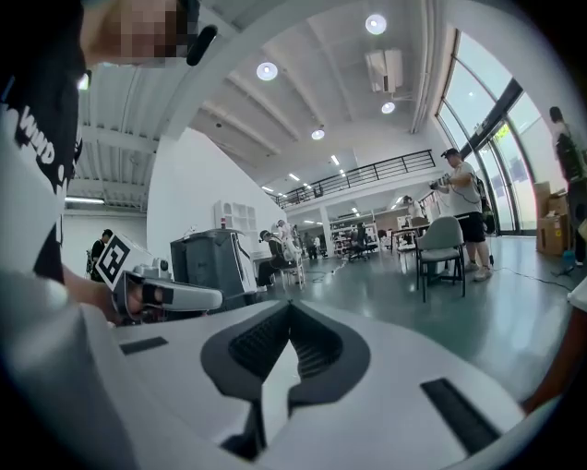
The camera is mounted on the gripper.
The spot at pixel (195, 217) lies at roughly 7 ft from the camera.
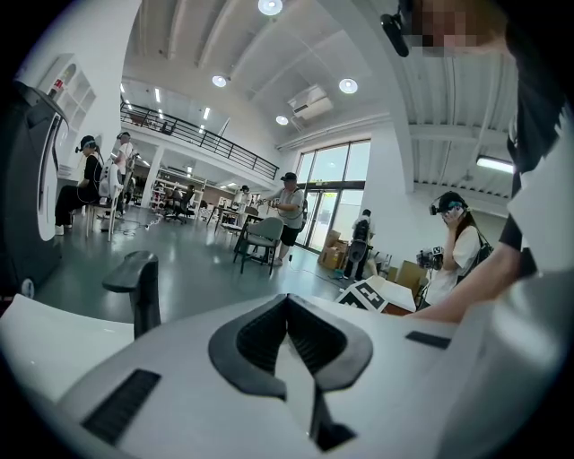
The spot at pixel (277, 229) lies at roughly 5 ft from the camera.
